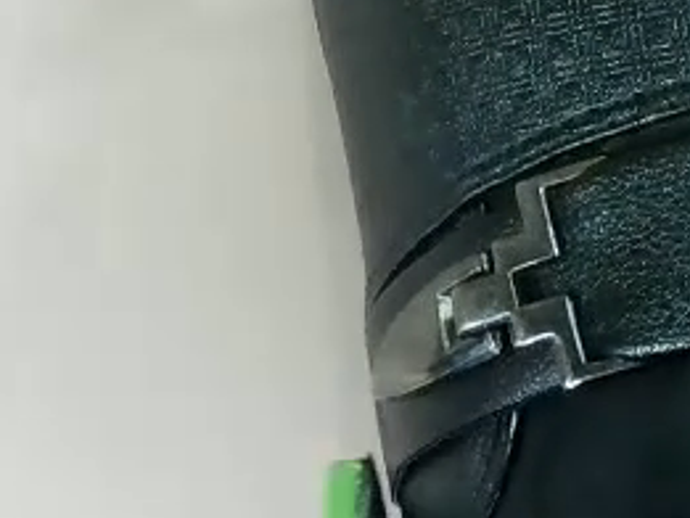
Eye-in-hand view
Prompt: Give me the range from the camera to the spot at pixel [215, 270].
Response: 7.1 inches

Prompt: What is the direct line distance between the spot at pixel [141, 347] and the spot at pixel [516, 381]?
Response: 4.0 inches

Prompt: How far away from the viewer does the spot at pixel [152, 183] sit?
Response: 6.8 inches

